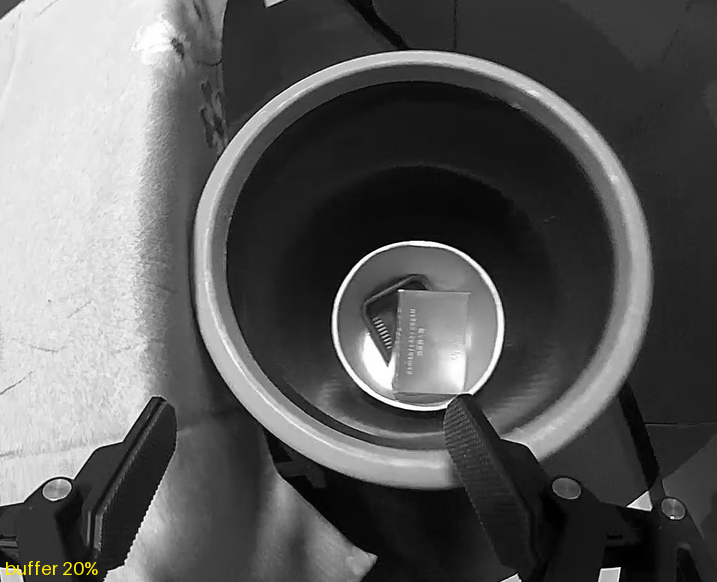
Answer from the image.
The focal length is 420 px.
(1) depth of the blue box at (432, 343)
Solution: About 30.2 cm
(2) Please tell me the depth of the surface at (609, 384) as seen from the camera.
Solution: About 15.4 cm
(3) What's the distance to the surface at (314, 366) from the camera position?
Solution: About 28.2 cm
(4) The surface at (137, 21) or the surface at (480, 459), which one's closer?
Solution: The surface at (480, 459)
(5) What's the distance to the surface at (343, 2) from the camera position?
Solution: About 115.3 cm
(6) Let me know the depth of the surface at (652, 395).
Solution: About 58.4 cm
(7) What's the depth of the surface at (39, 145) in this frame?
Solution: About 18.5 cm
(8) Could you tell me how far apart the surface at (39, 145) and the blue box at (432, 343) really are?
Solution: About 29.6 cm
